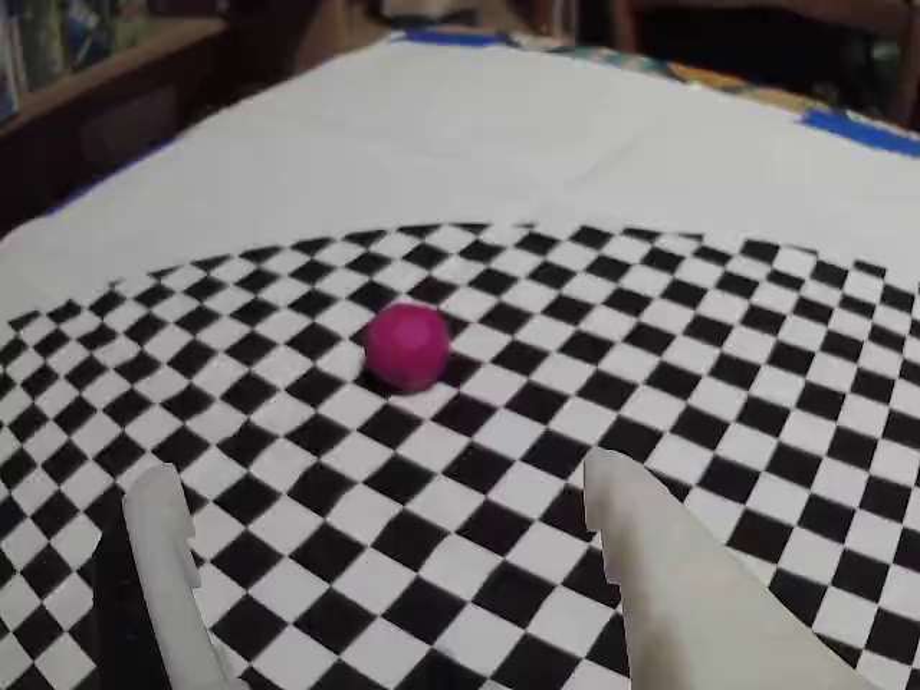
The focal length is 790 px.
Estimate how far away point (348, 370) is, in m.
0.322
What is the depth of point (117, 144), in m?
1.130
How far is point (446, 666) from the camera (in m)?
0.215
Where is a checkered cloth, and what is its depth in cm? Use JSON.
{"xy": [388, 539], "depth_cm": 25.4}
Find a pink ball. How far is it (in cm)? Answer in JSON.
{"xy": [407, 338], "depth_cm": 29.5}
